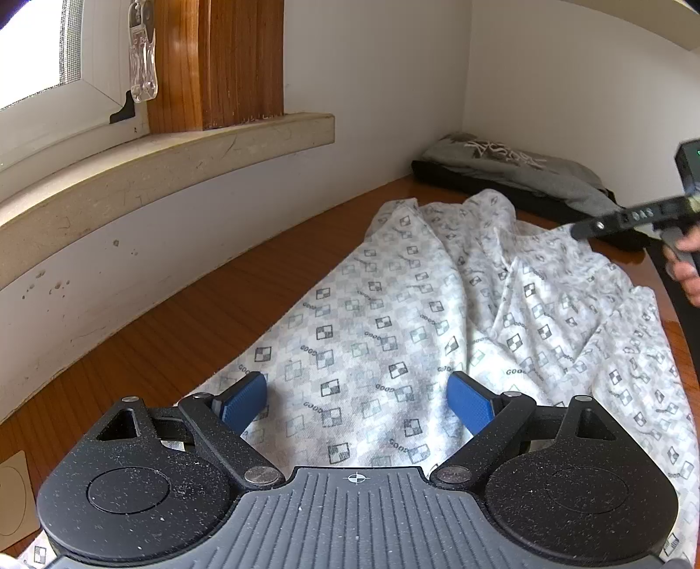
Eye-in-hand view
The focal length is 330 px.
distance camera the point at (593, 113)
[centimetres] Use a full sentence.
In camera coordinates, the point at (593, 113) has a depth of 49.6 cm.
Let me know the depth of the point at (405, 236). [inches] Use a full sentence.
The range from the camera to the point at (405, 236) is 9.9 in.
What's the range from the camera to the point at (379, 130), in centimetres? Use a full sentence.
The depth of the point at (379, 130) is 39.6 cm.
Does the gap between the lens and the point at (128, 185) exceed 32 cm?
No.
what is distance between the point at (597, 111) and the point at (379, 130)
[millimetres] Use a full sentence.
The actual distance between the point at (597, 111) and the point at (379, 130) is close to 543 mm.
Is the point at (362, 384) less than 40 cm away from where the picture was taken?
Yes.
